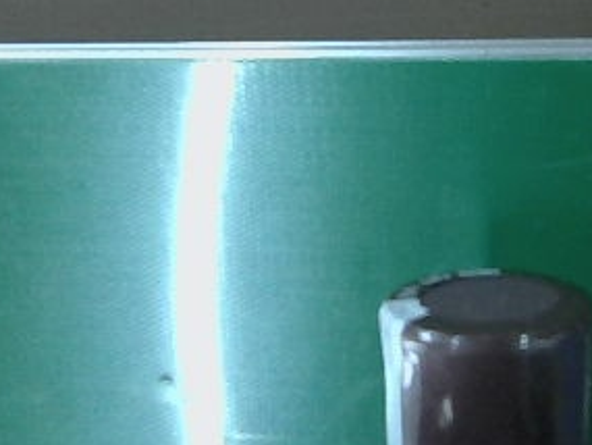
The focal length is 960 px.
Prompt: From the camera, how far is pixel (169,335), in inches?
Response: about 7.3 inches

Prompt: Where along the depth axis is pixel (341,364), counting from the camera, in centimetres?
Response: about 17.7 centimetres

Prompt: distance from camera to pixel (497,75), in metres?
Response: about 0.154 metres

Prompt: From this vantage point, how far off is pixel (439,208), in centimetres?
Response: about 16.3 centimetres

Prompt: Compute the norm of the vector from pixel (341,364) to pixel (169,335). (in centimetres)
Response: about 3.3 centimetres

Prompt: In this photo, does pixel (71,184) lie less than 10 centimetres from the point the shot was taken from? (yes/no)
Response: no

